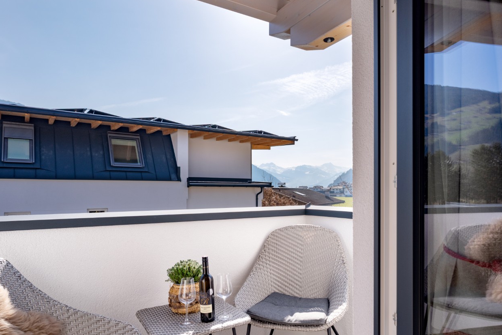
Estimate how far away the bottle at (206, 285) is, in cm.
164.3
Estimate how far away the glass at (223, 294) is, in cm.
167.2
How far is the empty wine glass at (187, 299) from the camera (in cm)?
159.7
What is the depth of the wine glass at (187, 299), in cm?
159.7
